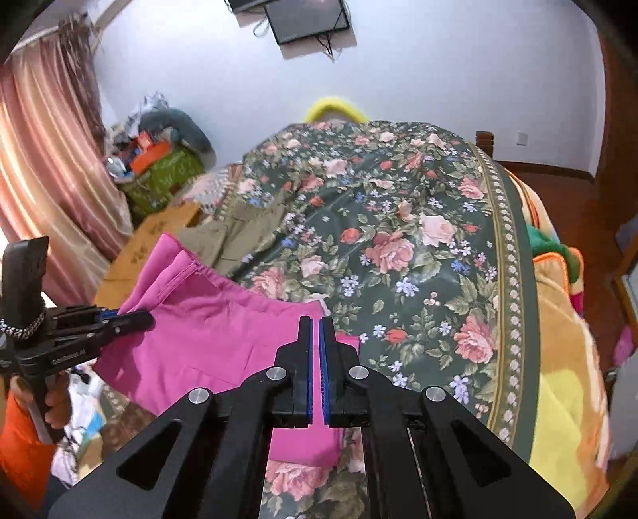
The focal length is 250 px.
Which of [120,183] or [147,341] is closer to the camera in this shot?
[147,341]

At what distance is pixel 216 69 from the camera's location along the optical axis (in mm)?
1092

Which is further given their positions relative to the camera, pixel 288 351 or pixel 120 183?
pixel 120 183

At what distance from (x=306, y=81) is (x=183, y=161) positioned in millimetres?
968

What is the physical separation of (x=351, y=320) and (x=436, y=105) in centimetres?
145.4

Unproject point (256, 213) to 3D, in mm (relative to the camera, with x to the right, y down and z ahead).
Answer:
(-134, -123, 578)

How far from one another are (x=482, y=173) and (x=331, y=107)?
1154mm

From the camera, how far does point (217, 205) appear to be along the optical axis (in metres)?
0.668

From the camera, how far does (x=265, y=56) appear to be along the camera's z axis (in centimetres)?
103.0

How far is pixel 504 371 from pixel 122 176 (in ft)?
6.389

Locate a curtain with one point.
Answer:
(48,160)

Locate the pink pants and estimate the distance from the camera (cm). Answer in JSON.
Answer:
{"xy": [207, 335], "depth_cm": 23.2}

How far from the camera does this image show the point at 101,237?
4.121 feet

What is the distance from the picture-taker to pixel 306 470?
155 millimetres

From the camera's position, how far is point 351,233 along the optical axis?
0.349 meters

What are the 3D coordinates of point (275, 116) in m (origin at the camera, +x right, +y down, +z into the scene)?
(-0.229, -0.928, 1.336)

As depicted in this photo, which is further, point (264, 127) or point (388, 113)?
point (264, 127)

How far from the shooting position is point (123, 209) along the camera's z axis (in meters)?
1.343

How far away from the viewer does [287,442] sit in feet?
0.572
